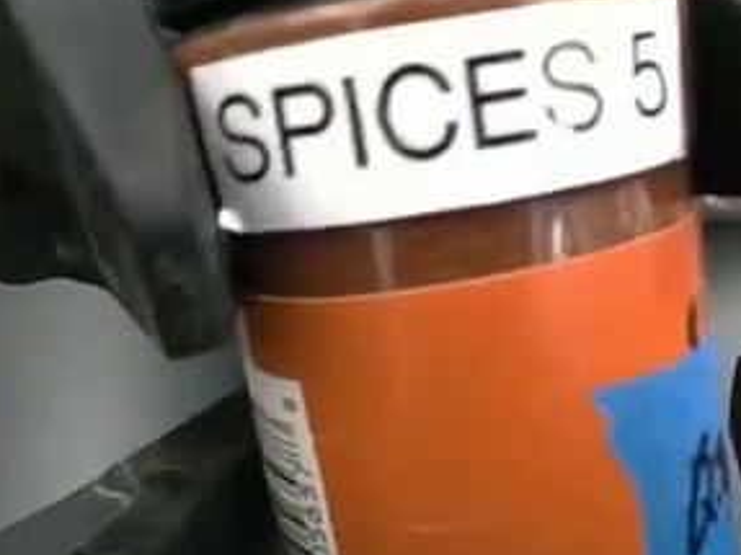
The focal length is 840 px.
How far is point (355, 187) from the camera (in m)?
0.06
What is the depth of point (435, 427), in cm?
6.5
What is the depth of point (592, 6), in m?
0.06
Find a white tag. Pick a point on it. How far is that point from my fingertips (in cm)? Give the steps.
Where the fingertips would meet: at (546, 397), depth ≈ 10.9 cm
White tag: at (512, 104), depth ≈ 6.0 cm
Ahead = object depth - fingertip depth = 6.0 - 10.9 = -4.9 cm
Right of the fingertips ≈ -0.7 cm
Down from the fingertips ≈ -2.9 cm
Straight-line distance = sqrt(ahead^2 + right^2 + down^2) = sqrt((-4.9)^2 + (-0.7)^2 + (-2.9)^2) = 5.7 cm
